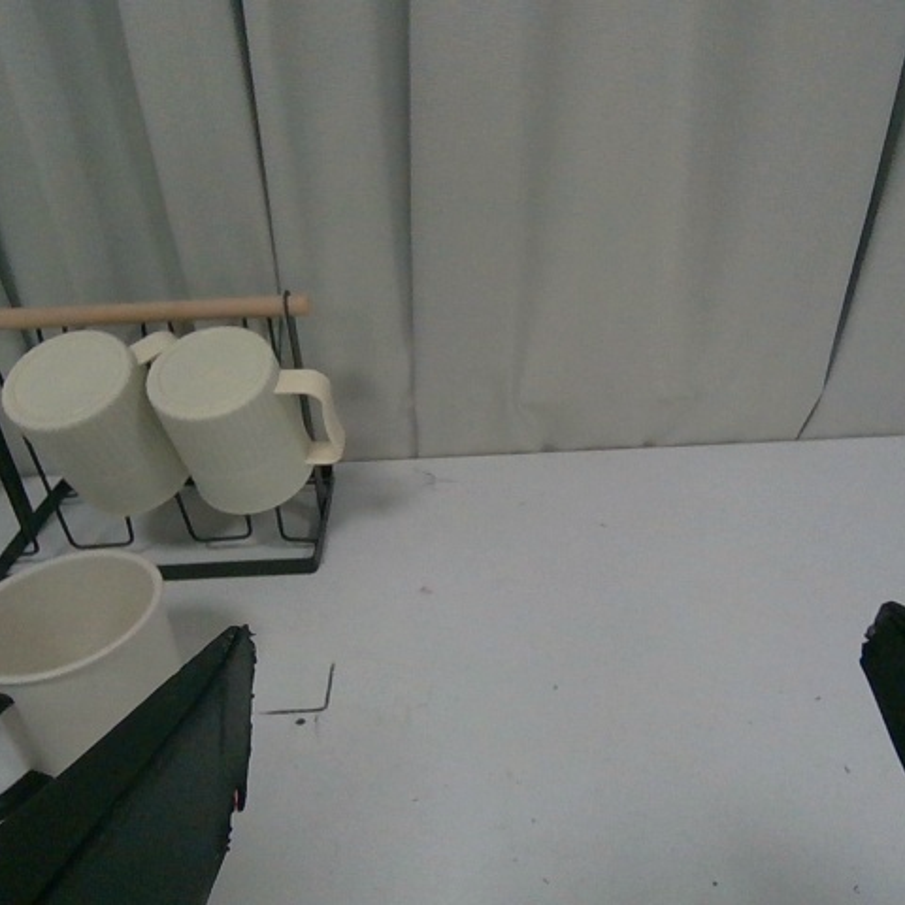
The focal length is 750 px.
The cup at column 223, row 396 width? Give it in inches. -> 3.6 in
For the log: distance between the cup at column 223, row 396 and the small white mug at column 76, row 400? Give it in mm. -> 81 mm
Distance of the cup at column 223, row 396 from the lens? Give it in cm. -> 41.7 cm
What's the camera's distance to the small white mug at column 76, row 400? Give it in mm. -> 414 mm
